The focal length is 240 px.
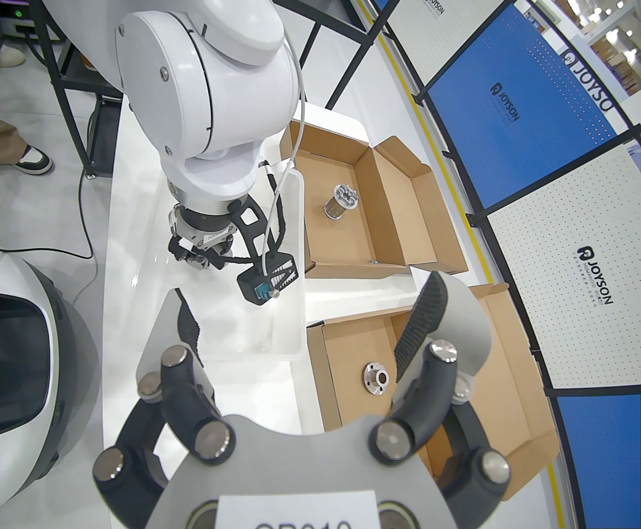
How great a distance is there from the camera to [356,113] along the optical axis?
67.97 inches

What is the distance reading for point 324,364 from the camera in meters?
0.341

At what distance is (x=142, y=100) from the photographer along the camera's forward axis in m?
0.140

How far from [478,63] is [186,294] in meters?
3.040

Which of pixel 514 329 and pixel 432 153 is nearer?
pixel 514 329

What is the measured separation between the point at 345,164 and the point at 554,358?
2.220 metres

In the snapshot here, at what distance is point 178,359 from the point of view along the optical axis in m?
0.078

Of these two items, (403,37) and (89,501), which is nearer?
(89,501)

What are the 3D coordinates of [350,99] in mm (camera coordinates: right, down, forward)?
(267, -1211, 1765)

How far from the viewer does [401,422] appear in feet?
0.199

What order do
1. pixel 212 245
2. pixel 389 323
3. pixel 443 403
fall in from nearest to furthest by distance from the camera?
pixel 443 403 < pixel 212 245 < pixel 389 323

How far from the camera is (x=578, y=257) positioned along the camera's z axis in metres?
1.604

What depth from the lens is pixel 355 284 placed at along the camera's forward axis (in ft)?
1.627

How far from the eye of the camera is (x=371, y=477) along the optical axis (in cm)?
5.1

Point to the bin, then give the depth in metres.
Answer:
(287,346), 0.356 metres

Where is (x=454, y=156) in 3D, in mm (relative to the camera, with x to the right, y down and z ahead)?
(1365, -1015, 2275)

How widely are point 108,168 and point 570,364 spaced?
299.3 centimetres

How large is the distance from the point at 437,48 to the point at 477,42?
376 millimetres
